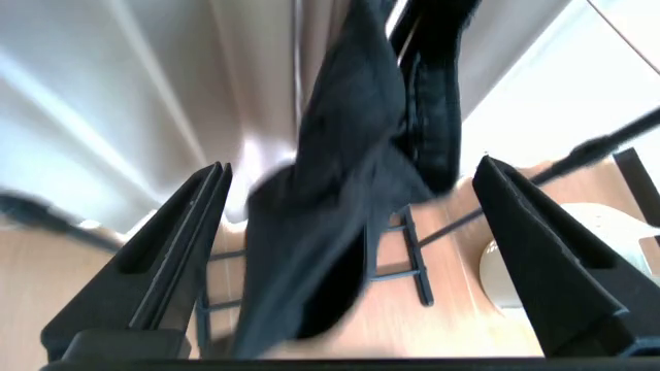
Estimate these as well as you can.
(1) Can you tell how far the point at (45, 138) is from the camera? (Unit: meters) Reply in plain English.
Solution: Looks like 0.68 m.
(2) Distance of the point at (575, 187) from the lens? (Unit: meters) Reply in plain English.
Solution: It's 1.46 m away.
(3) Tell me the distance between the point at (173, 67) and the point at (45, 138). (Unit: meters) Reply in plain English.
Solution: My estimate is 0.35 m.
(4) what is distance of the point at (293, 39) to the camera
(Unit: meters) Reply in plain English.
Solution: 0.56 m, roughly.
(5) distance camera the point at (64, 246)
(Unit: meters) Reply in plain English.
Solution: 1.19 m.
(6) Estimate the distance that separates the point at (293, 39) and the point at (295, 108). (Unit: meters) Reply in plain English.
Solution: That's roughly 0.19 m.
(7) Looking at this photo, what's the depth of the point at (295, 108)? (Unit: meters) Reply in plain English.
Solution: Around 0.74 m.
